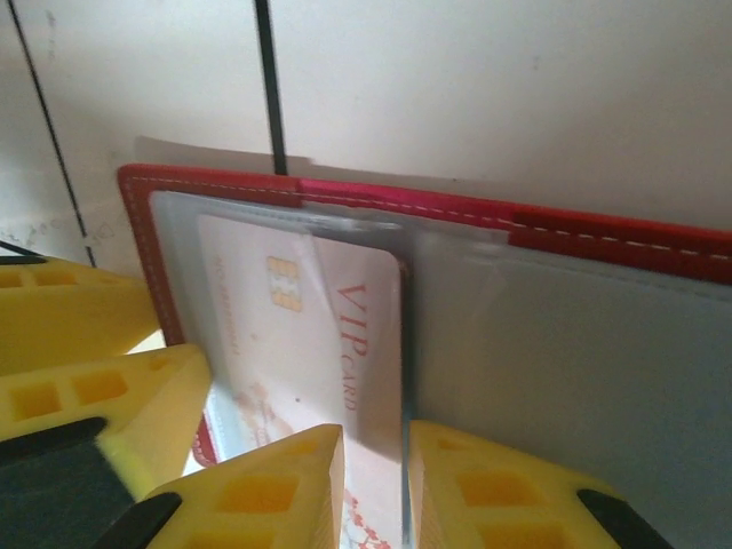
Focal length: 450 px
far object the point at (517, 32) vs the point at (297, 188) = point at (297, 188)
measured depth of the sleeved credit card @ (333, 332) (cm) = 9.3
depth of the point at (66, 114) (cm) = 13.6
estimated 3D distance, the point at (66, 114) to the sleeved credit card @ (333, 332) (cm) = 11.3
the point at (391, 293) / the point at (255, 476) distance (cm) = 3.8
range to the point at (649, 301) (cm) = 6.3
